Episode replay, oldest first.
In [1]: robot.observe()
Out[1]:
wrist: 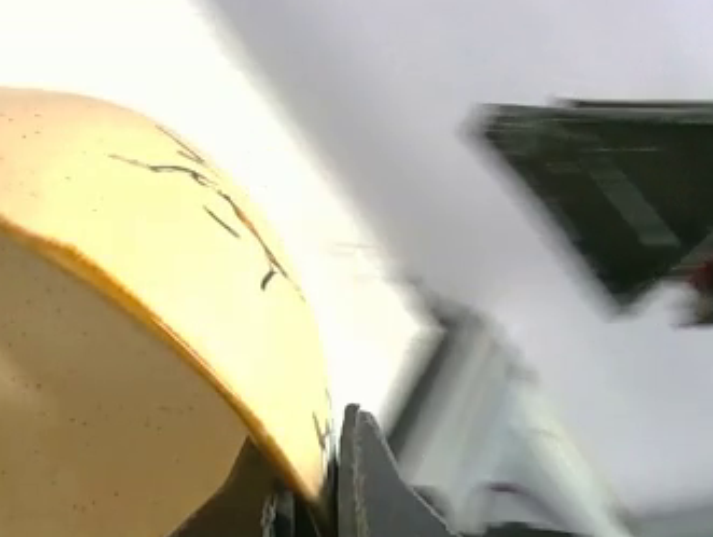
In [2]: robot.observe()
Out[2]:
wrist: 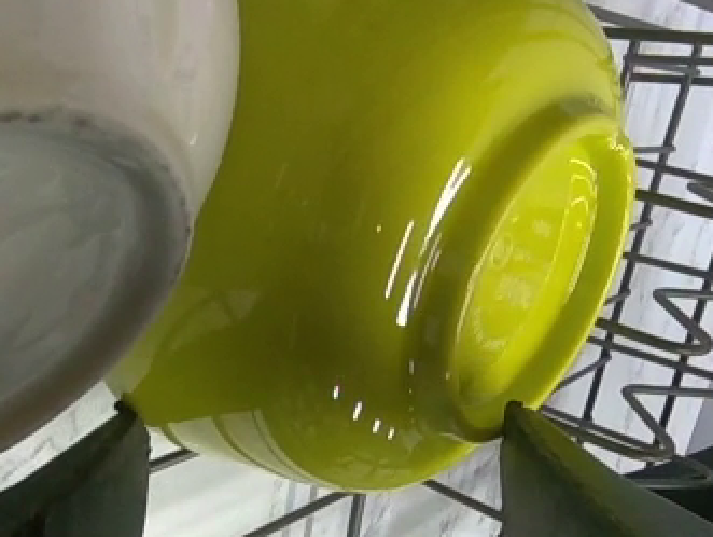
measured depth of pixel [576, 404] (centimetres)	41.5
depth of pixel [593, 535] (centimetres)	9.3
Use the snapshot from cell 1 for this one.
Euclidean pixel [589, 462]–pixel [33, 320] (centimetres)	76.1
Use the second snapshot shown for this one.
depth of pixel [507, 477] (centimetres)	14.0
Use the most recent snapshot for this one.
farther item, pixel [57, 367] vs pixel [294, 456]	pixel [294, 456]
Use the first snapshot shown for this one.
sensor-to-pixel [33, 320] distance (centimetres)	15.9
